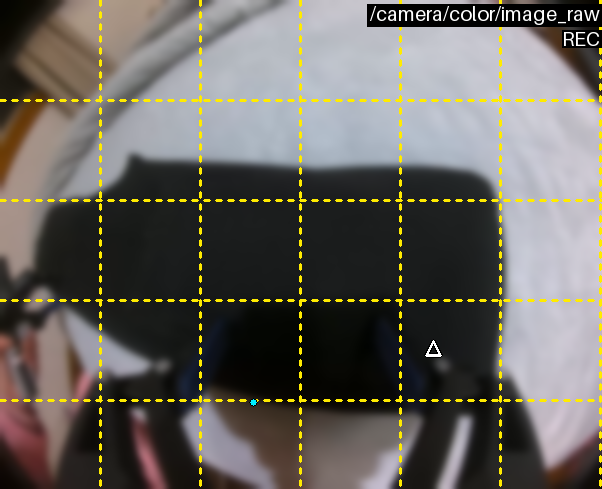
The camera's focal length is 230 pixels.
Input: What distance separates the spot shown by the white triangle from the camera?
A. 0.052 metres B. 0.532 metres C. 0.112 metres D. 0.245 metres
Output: C.
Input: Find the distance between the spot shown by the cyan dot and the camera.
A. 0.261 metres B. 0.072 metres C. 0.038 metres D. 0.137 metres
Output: D.
